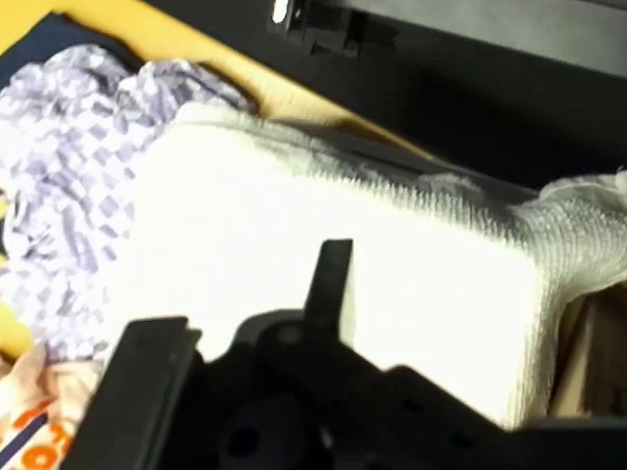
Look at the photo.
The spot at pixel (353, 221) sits 430 mm from the camera.
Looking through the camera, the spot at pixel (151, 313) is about 502 mm away.
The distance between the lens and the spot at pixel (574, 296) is 445 mm.
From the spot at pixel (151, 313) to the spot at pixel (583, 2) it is 346 mm.
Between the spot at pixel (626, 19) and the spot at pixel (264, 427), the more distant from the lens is the spot at pixel (626, 19).
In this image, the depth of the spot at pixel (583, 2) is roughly 419 mm.
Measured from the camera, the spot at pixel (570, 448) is 85 mm away.
